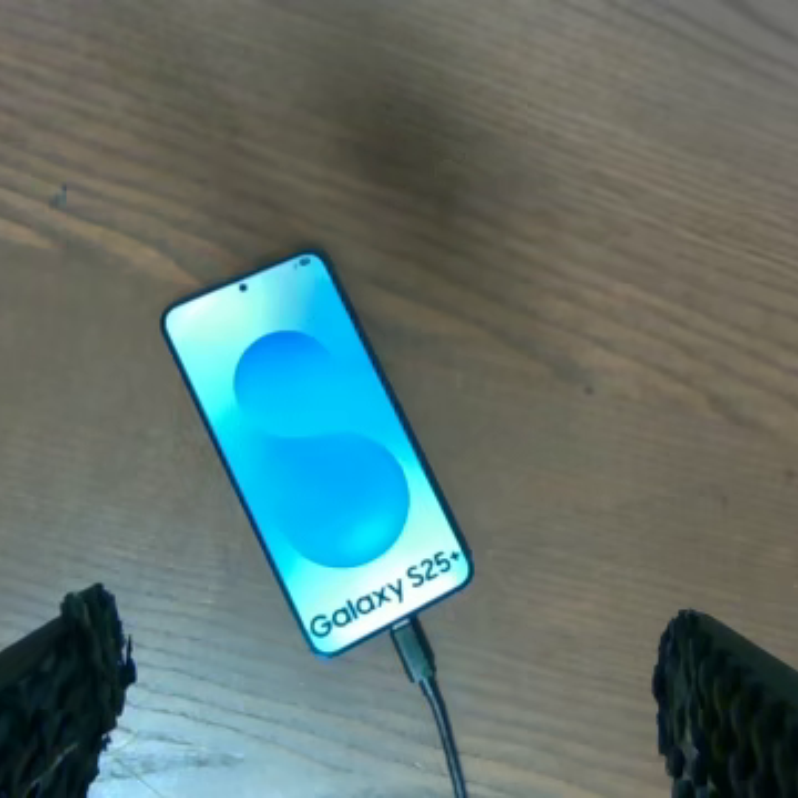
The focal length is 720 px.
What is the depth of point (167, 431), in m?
0.299
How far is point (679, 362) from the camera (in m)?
0.346
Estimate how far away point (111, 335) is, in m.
0.300
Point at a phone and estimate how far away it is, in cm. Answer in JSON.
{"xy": [289, 389], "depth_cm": 30.1}
